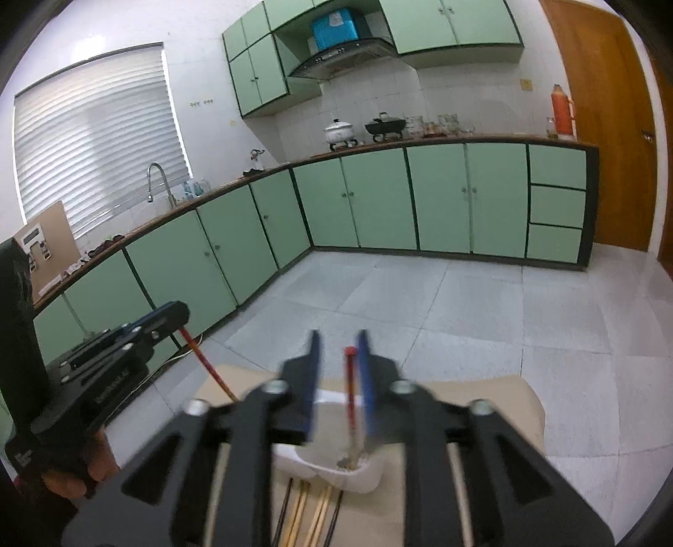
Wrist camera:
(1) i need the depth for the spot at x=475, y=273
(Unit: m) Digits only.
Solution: 1.38
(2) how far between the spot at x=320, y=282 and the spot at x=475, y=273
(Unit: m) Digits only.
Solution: 1.00
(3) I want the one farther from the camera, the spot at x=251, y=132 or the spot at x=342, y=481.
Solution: spot at x=251, y=132
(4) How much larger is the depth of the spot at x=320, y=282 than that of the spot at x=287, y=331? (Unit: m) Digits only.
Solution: 0.37
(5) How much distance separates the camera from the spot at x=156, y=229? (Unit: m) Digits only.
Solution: 1.10
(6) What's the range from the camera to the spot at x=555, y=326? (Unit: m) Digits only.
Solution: 0.86
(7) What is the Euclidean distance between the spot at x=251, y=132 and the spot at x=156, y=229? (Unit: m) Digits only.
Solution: 1.49
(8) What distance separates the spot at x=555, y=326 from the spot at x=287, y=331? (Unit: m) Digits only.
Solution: 1.36
